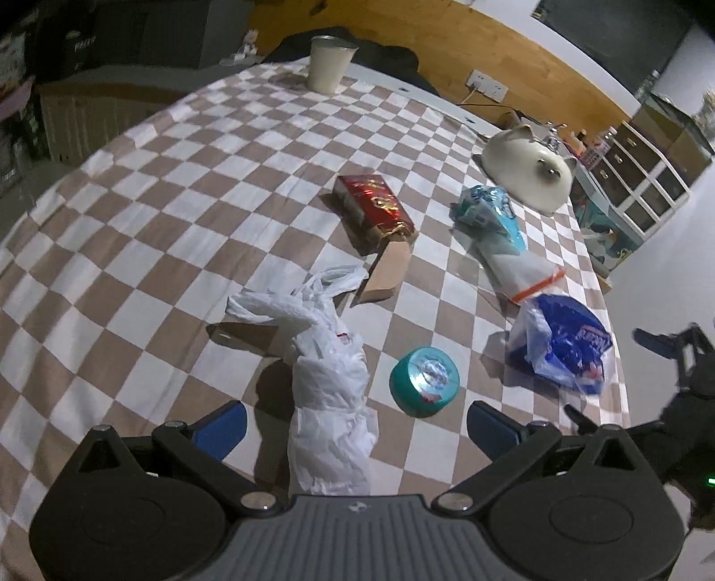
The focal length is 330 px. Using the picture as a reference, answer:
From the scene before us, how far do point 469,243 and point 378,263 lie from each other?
0.495 ft

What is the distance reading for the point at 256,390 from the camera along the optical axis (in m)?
0.21

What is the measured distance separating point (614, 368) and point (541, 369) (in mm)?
174

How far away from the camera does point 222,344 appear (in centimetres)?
21.3

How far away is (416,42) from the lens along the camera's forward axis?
0.99 m

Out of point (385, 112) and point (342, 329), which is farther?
point (385, 112)

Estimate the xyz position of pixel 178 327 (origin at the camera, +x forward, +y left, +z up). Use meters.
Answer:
(0.208, 0.124, -0.001)

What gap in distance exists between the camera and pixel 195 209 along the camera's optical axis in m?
0.27

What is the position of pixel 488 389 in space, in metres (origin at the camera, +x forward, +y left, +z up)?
(0.266, -0.111, -0.054)

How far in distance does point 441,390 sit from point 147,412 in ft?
0.65

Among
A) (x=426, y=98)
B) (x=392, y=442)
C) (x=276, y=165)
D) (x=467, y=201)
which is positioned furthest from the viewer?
(x=426, y=98)

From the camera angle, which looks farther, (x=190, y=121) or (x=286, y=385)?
(x=190, y=121)

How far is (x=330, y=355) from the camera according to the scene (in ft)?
0.59

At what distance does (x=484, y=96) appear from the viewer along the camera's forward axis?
1.10 meters

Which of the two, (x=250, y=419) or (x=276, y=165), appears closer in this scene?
(x=250, y=419)

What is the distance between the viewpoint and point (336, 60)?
437 mm

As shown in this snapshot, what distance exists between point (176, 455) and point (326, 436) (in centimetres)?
9.4

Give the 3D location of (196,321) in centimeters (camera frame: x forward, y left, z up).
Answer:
(21.5, 11.3, 0.4)

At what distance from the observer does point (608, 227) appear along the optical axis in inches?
35.17

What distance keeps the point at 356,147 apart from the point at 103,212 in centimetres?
32.6

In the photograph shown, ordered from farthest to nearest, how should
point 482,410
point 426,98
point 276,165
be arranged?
point 426,98 > point 276,165 > point 482,410

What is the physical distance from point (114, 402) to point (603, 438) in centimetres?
24.4

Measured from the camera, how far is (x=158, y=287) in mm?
217
